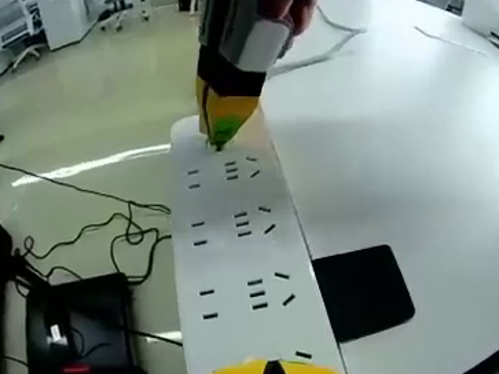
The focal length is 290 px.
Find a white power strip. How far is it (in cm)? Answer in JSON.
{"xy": [250, 300], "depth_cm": 14.1}
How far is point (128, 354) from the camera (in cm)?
73.4
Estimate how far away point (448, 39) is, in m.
0.529
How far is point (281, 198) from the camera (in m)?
0.173
